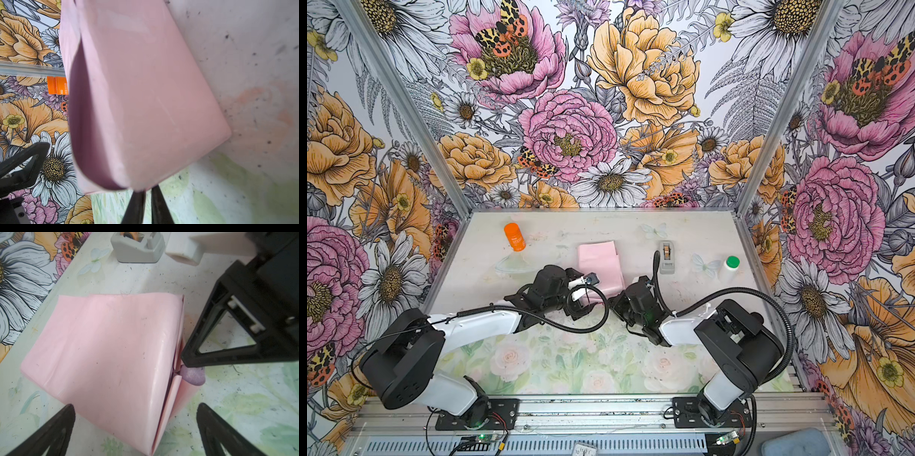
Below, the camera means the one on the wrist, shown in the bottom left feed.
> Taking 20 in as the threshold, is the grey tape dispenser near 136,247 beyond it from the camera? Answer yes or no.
No.
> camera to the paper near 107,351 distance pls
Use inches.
Roughly 5.3 in.
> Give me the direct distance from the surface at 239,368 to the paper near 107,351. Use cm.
Roughly 16.2 cm.
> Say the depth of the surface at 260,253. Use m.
Roughly 0.071 m.
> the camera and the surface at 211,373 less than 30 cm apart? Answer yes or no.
Yes.
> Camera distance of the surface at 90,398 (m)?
Roughly 0.124 m.
